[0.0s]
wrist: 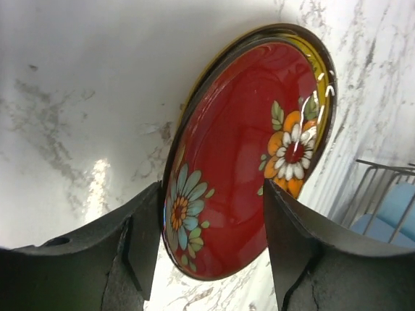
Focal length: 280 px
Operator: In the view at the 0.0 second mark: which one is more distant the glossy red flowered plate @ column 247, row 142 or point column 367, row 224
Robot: point column 367, row 224
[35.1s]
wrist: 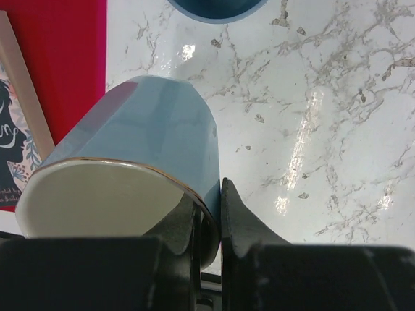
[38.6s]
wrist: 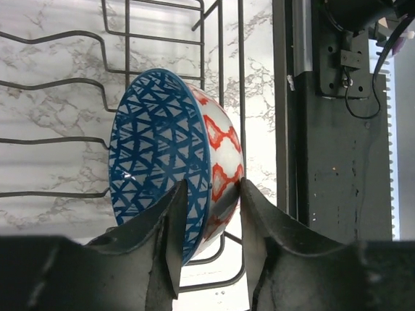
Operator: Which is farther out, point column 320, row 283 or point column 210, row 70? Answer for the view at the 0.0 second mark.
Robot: point column 210, row 70
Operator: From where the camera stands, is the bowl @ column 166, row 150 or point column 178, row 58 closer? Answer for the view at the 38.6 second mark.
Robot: the bowl @ column 166, row 150
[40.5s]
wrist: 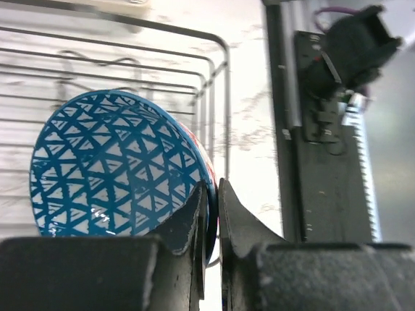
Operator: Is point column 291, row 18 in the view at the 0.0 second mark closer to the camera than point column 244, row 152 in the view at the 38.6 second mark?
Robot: yes
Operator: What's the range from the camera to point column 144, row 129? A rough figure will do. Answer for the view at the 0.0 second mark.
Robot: 17cm
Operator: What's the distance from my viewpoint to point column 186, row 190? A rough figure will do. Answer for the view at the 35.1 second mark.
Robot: 10cm
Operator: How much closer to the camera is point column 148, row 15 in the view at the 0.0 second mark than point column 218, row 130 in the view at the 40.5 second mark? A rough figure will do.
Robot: 27cm
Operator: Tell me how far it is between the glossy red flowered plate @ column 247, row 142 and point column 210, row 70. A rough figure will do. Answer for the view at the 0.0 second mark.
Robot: 6cm
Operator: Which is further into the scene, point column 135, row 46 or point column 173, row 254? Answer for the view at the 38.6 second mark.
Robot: point column 135, row 46
